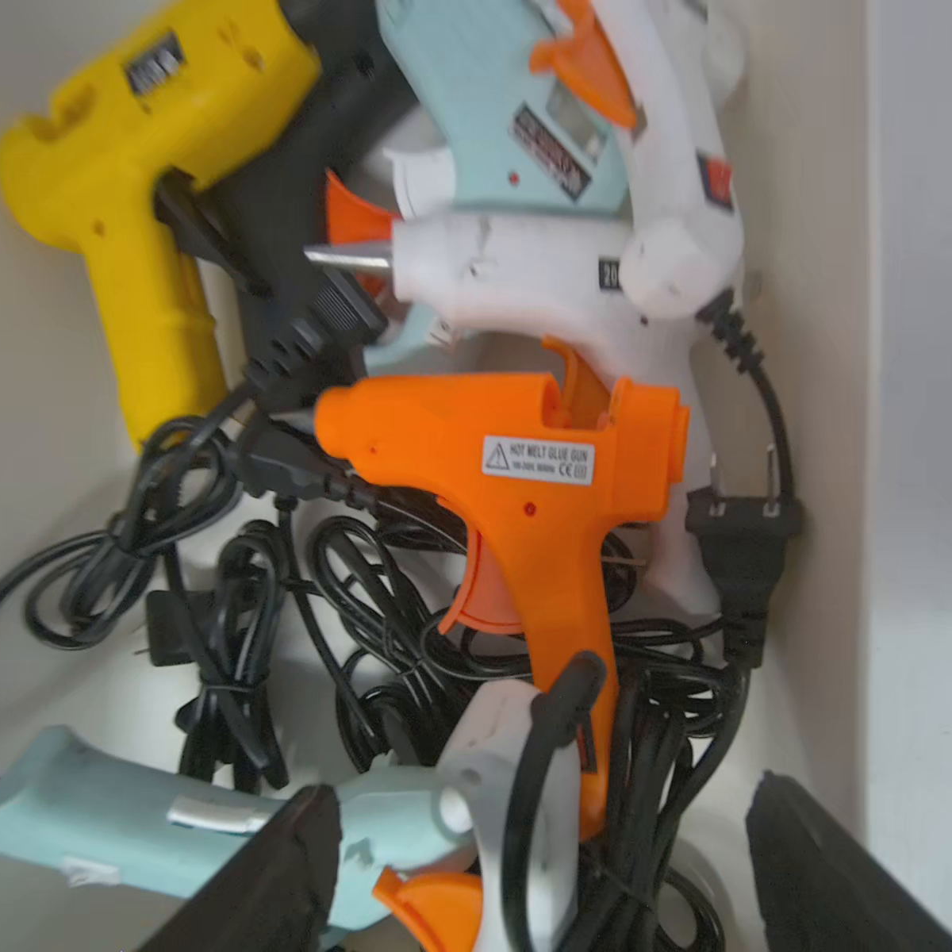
Describe the move, relative to the hand, that would put the fingertips at the yellow gun at (187, 101). Report lengths in millimeters. The end effector reaches the yellow gun at (187, 101) with its fingertips after moving 89 mm left, 111 mm up and 116 mm forward.
What distance is the orange gun at (473, 438) from the robot's fingertips in millimeters? The straight-line distance between the gripper tips and the orange gun at (473, 438) is 70 mm.
